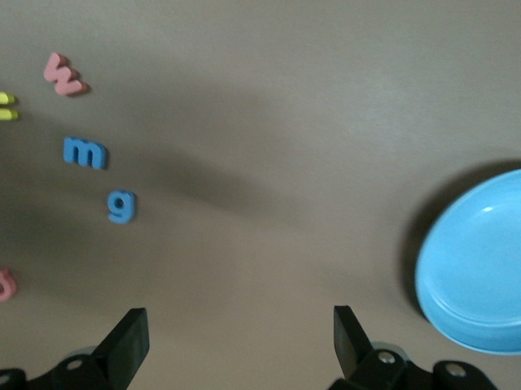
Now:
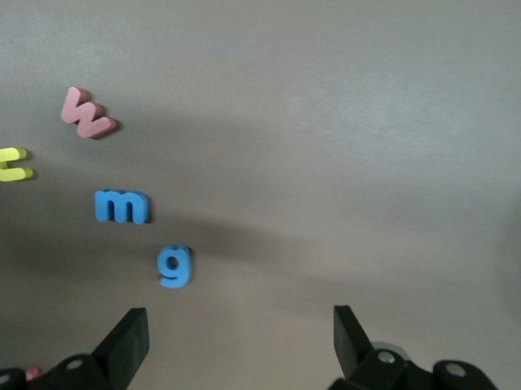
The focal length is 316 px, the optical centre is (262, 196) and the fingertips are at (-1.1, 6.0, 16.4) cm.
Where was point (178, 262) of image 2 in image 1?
[123, 203]
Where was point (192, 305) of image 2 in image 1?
[132, 239]
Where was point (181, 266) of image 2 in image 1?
[125, 207]
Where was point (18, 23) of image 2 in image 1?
out of view
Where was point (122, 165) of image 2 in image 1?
[88, 120]
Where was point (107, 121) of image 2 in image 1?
[79, 84]
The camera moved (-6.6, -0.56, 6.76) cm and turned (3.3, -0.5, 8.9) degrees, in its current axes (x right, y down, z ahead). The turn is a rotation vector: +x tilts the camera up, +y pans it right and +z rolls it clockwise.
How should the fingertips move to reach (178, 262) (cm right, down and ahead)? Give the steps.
Match in image 1: (123, 203)
Lens distortion: small
Corrected for the turn = (123, 203) rotated by (-3.3, 0.5, -8.9) degrees = (130, 242)
Shift in x = 130 − 178 = -48 px
Pixels from centre = 130 − 262 = -132 px
Depth = (focal length × move right − pixels from centre × move ahead) ÷ shift = (316 × (-6.6) − (-132) × 6.76) ÷ (-48) = (-2085.6 − (-892.32)) ÷ (-48) = -1193.28 ÷ (-48) = 24.9 cm
Right of the camera = (x − centre x) × depth ÷ focal length = (178 − 262) × 24.9 ÷ 316 = -6.6 cm
Down from the camera = (y − centre y) × depth ÷ focal length = (262 − 196) × 24.9 ÷ 316 = 5.2 cm
Offset = (right, down, depth) − fingertips = (-6.6, 5.2, 24.9) − (-1.1, 6.0, 16.4) = (-5.5, -0.8, 8.5) cm
Between the fingers? no
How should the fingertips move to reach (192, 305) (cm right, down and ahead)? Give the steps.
Match in image 1: (132, 239)
Lens distortion: small
Corrected for the turn = (132, 239) rotated by (-3.3, 0.5, -8.9) degrees = (143, 277)
Shift in x = 143 − 192 = -49 px
Pixels from centre = 143 − 262 = -119 px
Depth = (focal length × move right − pixels from centre × move ahead) ÷ shift = (316 × (-6.6) − (-119) × 6.76) ÷ (-49) = (-2085.6 − (-804.44)) ÷ (-49) = -1281.16 ÷ (-49) = 26.1 cm
Right of the camera = (x − centre x) × depth ÷ focal length = (192 − 262) × 26.1 ÷ 316 = -5.8 cm
Down from the camera = (y − centre y) × depth ÷ focal length = (305 − 196) × 26.1 ÷ 316 = 9.0 cm
Offset = (right, down, depth) − fingertips = (-5.8, 9.0, 26.1) − (-1.1, 6.0, 16.4) = (-4.7, 3.0, 9.7) cm
Between the fingers? no
